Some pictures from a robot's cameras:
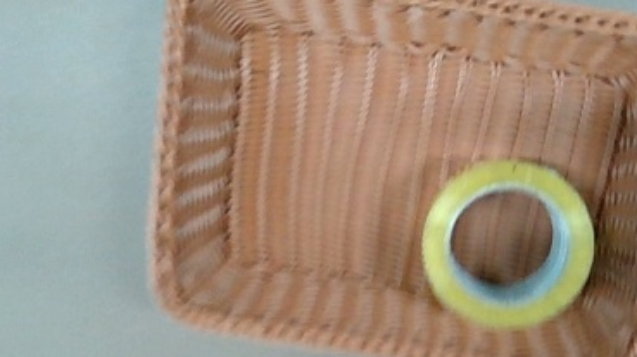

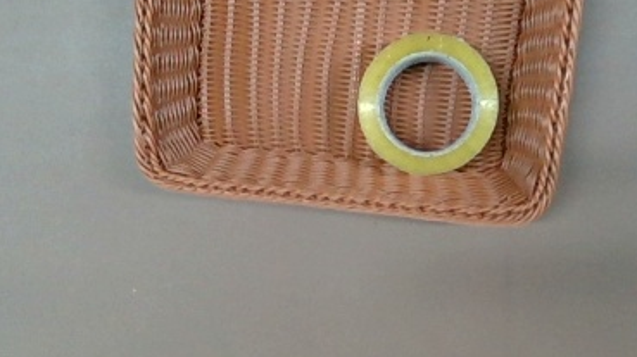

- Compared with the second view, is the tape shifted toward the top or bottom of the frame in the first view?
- bottom
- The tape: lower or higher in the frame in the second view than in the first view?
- higher
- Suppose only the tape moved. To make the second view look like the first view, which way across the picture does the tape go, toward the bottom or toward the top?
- toward the bottom
